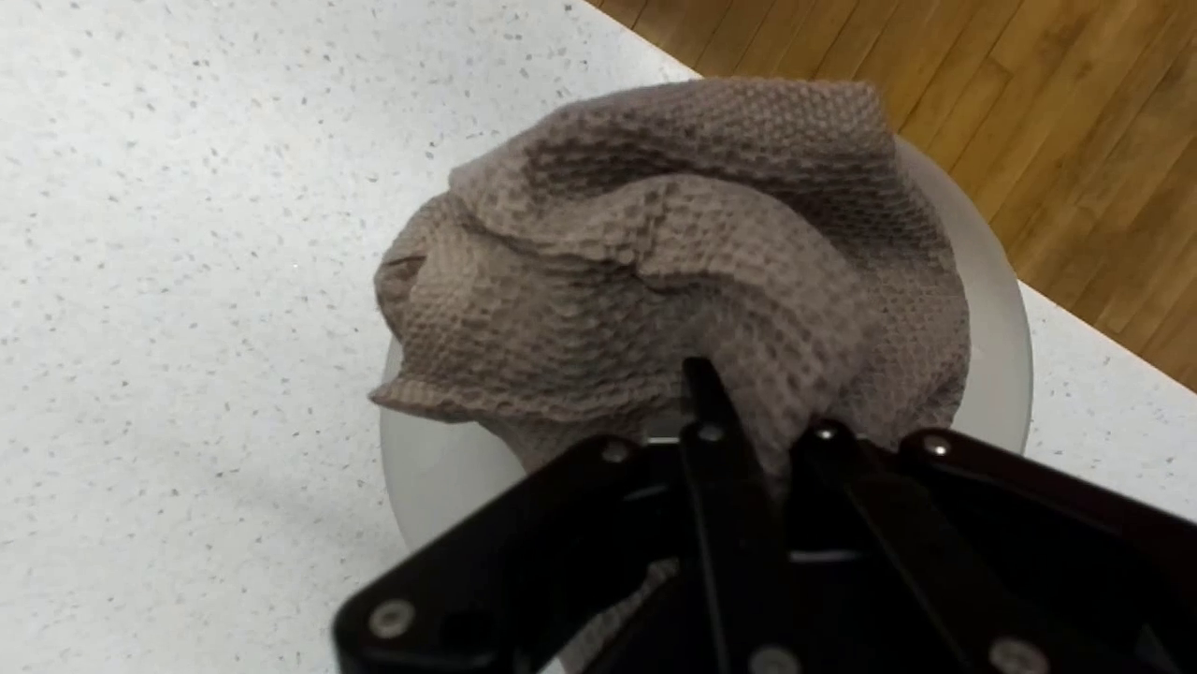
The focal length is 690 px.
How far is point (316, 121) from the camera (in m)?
0.259
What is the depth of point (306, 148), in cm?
26.1
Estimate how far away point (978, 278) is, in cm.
24.3
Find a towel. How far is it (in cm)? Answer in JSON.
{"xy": [598, 280], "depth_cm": 15.4}
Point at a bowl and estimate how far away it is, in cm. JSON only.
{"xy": [1002, 355], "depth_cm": 24.9}
